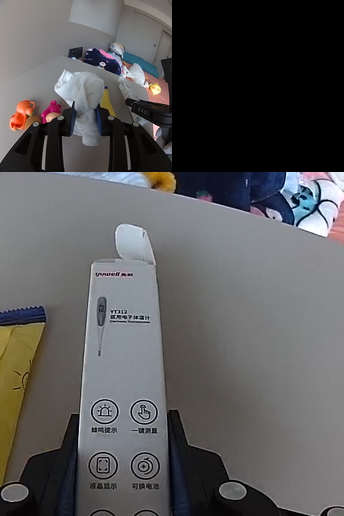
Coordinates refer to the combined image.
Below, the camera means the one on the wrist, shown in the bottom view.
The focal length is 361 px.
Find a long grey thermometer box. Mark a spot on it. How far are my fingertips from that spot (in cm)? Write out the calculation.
Where the fingertips would meet: at (127, 434), depth ≈ 12.9 cm
Long grey thermometer box: at (123, 410), depth ≈ 10.6 cm
Ahead = object depth - fingertip depth = 10.6 - 12.9 = -2.3 cm
Right of the fingertips ≈ -0.1 cm
Down from the fingertips ≈ -1.4 cm
Total distance = sqrt(ahead^2 + right^2 + down^2) = sqrt((-2.3)^2 + (-0.1)^2 + (-1.4)^2) = 2.7 cm
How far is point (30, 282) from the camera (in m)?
0.219
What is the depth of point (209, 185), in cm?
39.1
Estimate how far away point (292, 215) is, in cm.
47.1
